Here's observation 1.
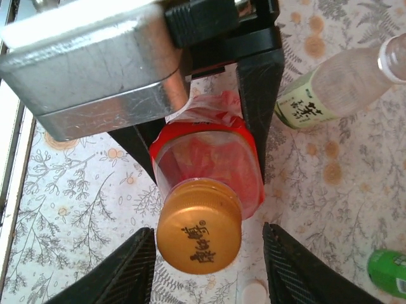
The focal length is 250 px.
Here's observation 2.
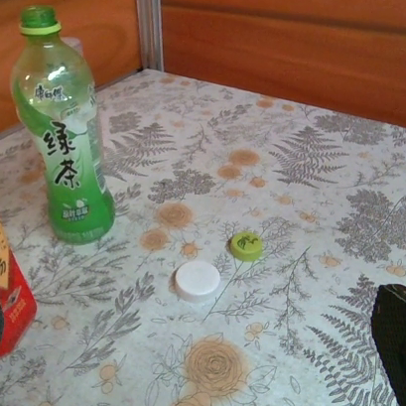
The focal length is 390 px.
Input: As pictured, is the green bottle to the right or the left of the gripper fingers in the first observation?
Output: right
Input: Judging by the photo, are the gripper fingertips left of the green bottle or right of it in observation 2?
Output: right
